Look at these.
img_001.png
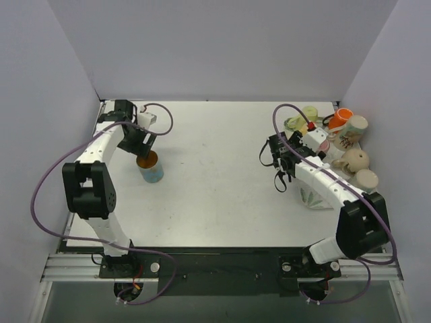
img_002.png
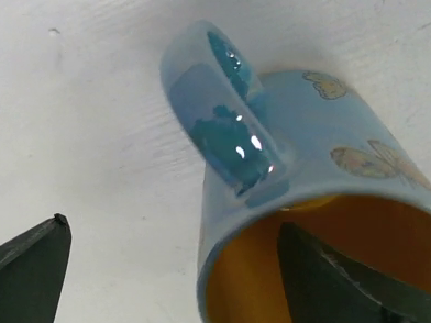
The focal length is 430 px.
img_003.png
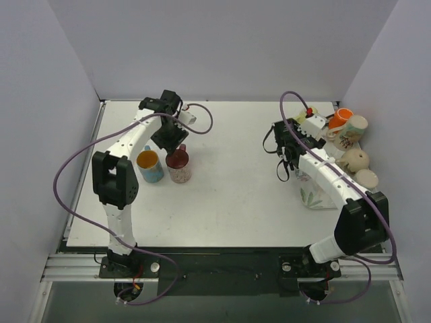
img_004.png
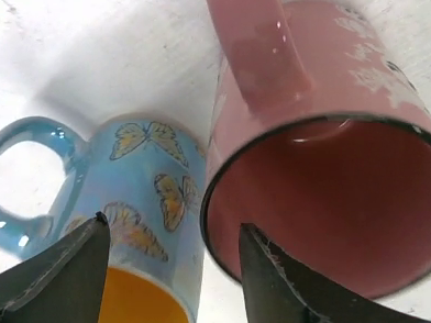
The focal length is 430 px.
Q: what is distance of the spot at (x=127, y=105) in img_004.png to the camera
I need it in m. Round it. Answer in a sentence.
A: I'd say 0.25 m.
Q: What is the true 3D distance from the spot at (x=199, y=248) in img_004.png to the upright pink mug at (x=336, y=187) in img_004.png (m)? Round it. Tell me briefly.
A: Around 0.07 m, point to point.
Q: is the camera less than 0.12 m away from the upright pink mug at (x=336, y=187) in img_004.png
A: no
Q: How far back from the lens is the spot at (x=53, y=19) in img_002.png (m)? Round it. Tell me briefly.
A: Roughly 0.20 m.
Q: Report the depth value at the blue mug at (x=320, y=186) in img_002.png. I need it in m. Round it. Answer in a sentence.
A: The depth is 0.12 m.
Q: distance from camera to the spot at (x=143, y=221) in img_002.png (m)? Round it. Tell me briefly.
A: Approximately 0.26 m.
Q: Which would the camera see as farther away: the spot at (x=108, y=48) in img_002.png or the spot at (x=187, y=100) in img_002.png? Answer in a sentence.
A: The farther one is the spot at (x=108, y=48) in img_002.png.
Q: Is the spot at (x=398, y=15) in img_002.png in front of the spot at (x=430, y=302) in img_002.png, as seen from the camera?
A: no
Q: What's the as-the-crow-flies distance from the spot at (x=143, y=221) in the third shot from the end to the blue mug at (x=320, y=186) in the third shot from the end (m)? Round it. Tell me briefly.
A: roughly 0.16 m
